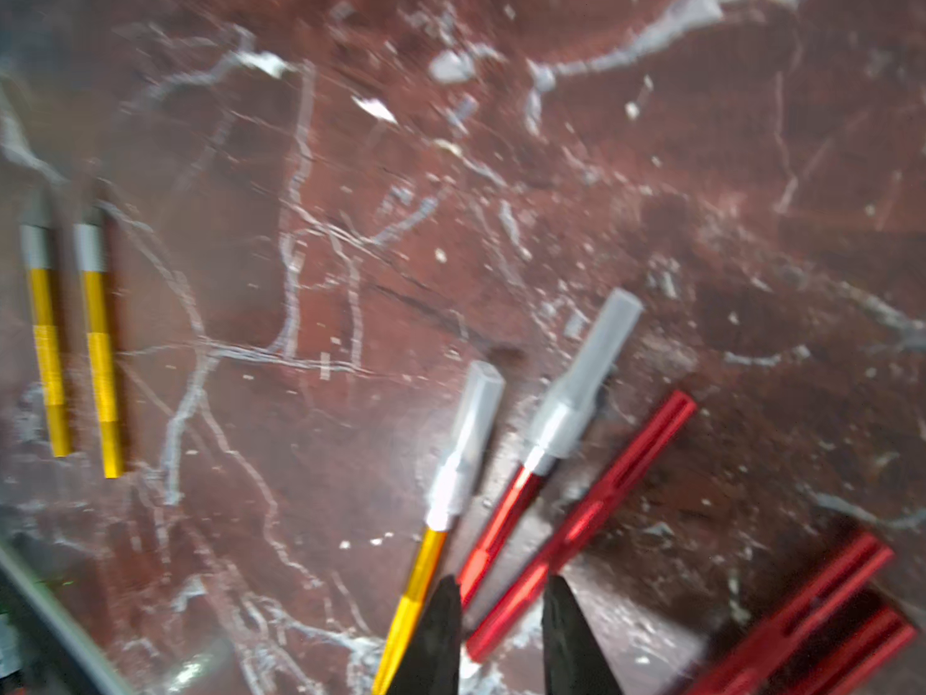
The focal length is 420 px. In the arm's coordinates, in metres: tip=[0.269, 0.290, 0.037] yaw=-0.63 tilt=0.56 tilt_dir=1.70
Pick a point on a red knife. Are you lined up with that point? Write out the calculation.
Red knife: pixel (584, 521)
Spot straight below the gripper: (538, 543)
Gap right in the image ≈ 0.014 m
Gap up in the image ≈ 0.011 m
Image right, in the arm's axes = (cos(yaw), sin(yaw)) = (cos(-0.63), sin(-0.63)) = (0.808, -0.589)
Image up, in the arm's axes = (-sin(yaw), cos(yaw)) = (0.589, 0.808)
Move = gap right × image right + gap up × image up = 0.014 × (0.808, -0.589) + 0.011 × (0.589, 0.808) = (0.018, 0.001) m
New position = tip + move = (0.269, 0.290) + (0.018, 0.001) = (0.287, 0.291) m
Length of the move = √(0.018² + 0.001²) = 0.018 m
Lined up (within 0.02 m)? 0.018 < 0.02, so yes
